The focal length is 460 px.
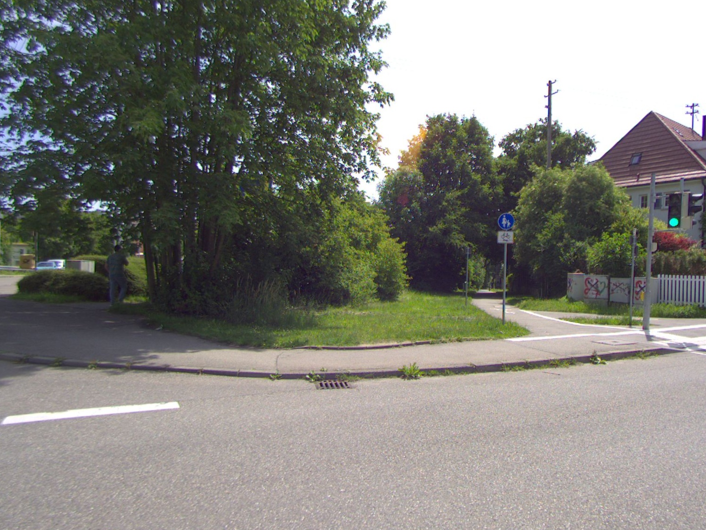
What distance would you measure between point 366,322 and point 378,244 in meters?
11.7

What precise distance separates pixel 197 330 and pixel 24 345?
3176mm

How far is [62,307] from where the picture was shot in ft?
42.5

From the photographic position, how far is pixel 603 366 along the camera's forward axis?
759 cm

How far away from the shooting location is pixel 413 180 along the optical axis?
35.7m

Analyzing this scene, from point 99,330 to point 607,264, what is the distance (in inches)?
733

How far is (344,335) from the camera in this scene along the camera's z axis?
30.0 ft

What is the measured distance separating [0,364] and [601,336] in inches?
436

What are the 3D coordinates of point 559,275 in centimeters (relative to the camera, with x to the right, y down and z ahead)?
(1104, 51, 2395)

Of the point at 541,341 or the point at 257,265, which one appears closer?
the point at 541,341

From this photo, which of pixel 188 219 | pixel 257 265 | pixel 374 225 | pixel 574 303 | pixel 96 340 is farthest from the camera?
pixel 374 225

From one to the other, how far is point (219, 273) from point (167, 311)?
1.65 metres

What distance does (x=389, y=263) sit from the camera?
2357cm

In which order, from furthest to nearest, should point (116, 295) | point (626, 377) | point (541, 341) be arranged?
point (116, 295), point (541, 341), point (626, 377)

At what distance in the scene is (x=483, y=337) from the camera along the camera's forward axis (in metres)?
9.48

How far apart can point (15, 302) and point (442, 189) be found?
28.8 metres

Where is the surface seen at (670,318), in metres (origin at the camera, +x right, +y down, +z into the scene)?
(10.78, 1.76, 14.98)

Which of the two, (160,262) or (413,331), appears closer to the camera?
(413,331)

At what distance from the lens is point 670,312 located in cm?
1625

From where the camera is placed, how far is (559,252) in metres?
24.4

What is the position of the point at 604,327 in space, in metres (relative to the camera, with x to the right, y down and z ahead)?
(6.92, 1.65, 12.23)

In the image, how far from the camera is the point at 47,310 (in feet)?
39.5

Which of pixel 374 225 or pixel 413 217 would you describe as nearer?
pixel 374 225
